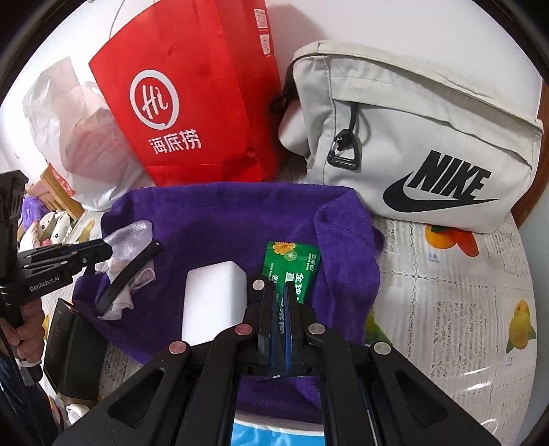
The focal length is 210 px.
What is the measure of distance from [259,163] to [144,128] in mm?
170

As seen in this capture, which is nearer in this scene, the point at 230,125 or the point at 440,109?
the point at 440,109

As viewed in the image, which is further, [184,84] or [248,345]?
[184,84]

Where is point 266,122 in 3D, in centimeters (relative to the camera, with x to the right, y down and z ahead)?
(-1.5, -12.9, 22.1)

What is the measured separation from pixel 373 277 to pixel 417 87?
16.8 cm

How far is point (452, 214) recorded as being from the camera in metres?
0.170

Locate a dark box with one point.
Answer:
(72,350)

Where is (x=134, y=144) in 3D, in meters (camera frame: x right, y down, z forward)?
(-0.225, -0.137, 0.250)

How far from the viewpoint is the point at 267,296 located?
10.3 centimetres

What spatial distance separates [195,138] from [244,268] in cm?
15.9

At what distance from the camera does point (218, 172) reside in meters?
0.251

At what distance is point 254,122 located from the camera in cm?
20.1

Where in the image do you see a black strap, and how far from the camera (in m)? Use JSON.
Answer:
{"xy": [127, 278], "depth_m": 0.207}

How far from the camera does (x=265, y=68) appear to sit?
18.9 cm

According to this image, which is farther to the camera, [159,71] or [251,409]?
[159,71]

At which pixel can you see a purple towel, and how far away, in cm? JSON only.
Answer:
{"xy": [223, 213], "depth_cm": 24.9}

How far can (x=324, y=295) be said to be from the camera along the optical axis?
17.2 cm

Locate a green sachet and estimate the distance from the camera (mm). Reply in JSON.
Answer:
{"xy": [292, 264], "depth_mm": 197}

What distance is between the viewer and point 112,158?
0.856 feet

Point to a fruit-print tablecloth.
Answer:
(463, 309)

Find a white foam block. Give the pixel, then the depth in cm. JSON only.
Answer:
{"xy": [214, 302], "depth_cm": 15.3}

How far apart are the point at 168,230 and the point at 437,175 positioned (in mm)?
314

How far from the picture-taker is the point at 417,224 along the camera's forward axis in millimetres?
209
